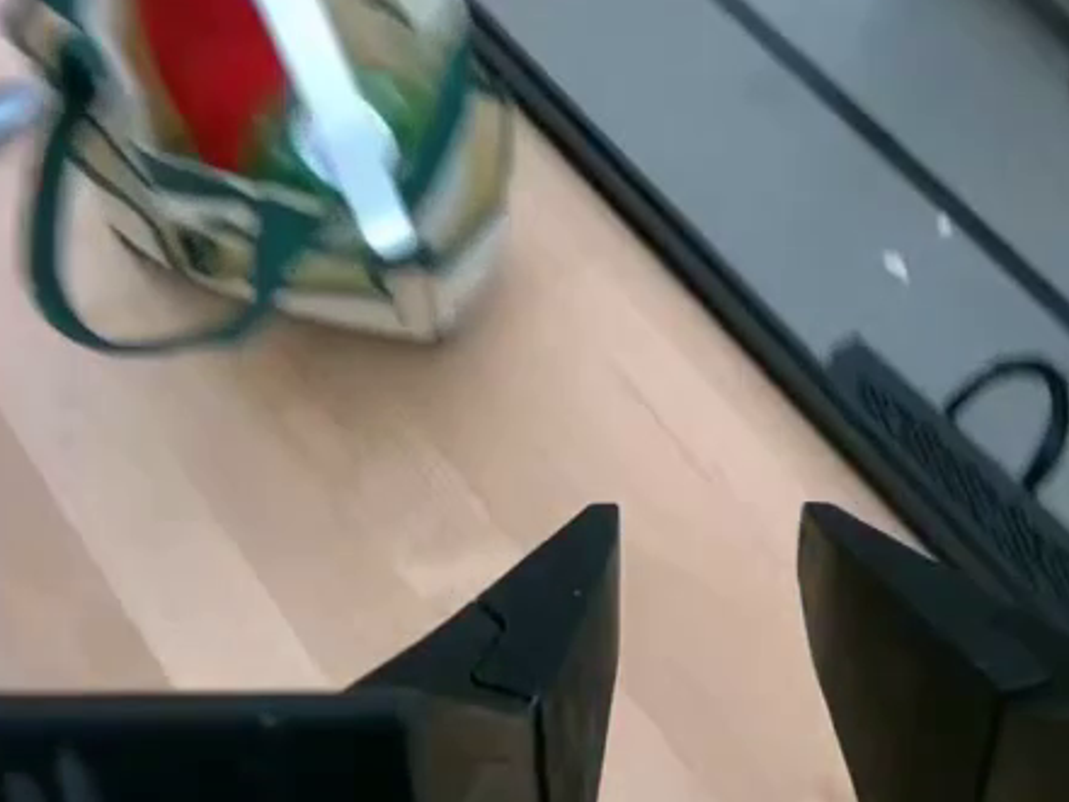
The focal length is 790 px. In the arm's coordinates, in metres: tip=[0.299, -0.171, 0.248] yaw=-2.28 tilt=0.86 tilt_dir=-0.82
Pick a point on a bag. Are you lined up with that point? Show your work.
Bag: pixel (255, 236)
Where the gripper would land if lowered straight down: (575, 723)
Error right in the image ≈ -0.122 m
Error up in the image ≈ 0.136 m
Image right, in the arm's axes = (cos(yaw), sin(yaw)) = (cos(-2.28), sin(-2.28)) = (-0.651, -0.759)
Image up, in the arm's axes = (-sin(yaw), cos(yaw)) = (0.759, -0.651)
Move = error right · image right + error up · image up = -0.122 · (-0.651, -0.759) + 0.136 · (0.759, -0.651) = (0.183, 0.004) m
New position = tip + move = (0.299, -0.171) + (0.183, 0.004) = (0.482, -0.167) m
Distance to move = √(0.183² + 0.004²) = 0.183 m
Lined up (within 0.02 m)? 0.183 ≥ 0.02, so no
